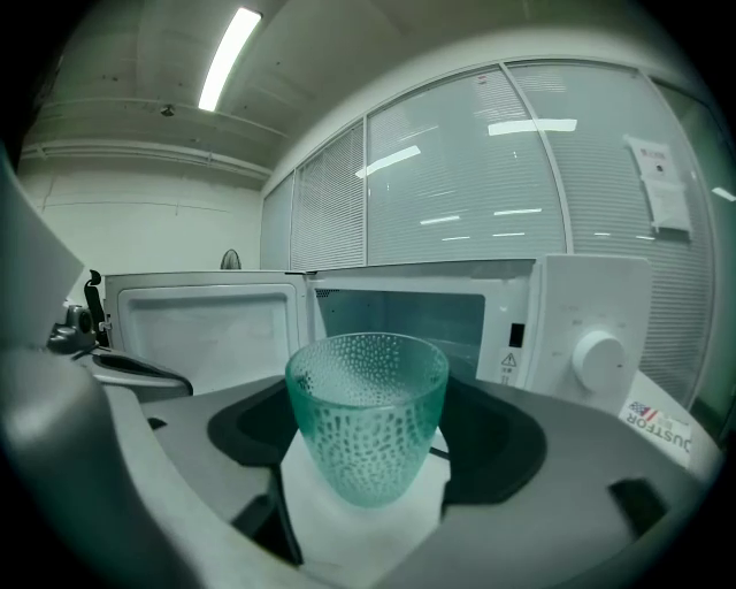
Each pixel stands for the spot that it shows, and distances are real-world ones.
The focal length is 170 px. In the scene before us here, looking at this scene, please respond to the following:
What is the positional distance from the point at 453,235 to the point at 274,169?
276.8 centimetres

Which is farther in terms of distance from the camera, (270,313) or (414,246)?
(414,246)

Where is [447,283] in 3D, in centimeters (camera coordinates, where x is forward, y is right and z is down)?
(16.5, 8.1, -0.9)

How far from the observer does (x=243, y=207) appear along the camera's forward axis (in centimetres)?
228.8

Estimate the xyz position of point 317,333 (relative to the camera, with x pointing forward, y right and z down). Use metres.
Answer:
(0.330, -0.098, 0.080)

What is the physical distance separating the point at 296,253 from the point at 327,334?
1598 mm

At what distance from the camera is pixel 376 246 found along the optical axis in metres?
1.058

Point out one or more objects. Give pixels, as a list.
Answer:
- green dimpled glass cup [368,415]
- white microwave [552,323]

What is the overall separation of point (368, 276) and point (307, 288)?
142mm

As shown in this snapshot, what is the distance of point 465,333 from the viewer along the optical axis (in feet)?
1.312

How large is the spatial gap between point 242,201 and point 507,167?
3.297 m

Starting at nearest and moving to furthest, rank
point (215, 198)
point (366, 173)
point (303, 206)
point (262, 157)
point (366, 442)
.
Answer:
point (366, 442)
point (366, 173)
point (303, 206)
point (215, 198)
point (262, 157)

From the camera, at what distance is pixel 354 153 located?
114.8cm

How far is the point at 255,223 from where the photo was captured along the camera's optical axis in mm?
2442

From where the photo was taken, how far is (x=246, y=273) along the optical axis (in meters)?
0.243

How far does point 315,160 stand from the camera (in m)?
1.483

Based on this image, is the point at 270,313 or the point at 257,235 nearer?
the point at 270,313

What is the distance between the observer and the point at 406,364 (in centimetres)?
9.9
